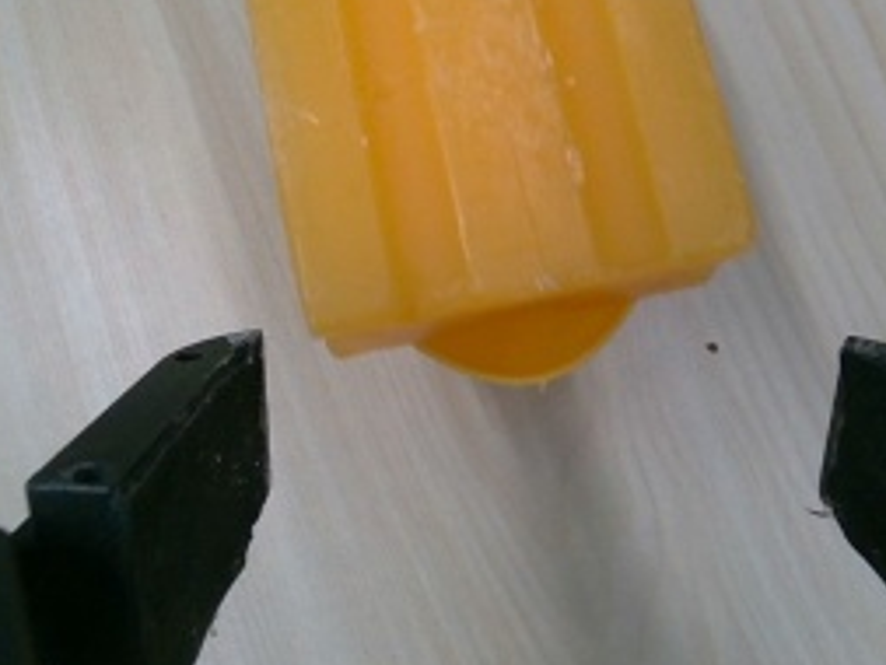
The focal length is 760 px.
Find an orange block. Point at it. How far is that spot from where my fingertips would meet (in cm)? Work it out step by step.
Where the fingertips would meet: pixel (531, 362), depth ≈ 11.2 cm
Orange block: pixel (513, 183), depth ≈ 11.4 cm
Ahead = object depth - fingertip depth = 11.4 - 11.2 = 0.2 cm
Right of the fingertips ≈ -0.3 cm
Down from the fingertips ≈ -2.7 cm
Total distance = √(ahead² + right² + down²) = √(0.2² + (-0.3)² + (-2.7)²) = 2.7 cm
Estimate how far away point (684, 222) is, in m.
0.114
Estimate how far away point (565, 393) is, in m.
0.195
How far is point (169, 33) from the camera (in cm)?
21.1
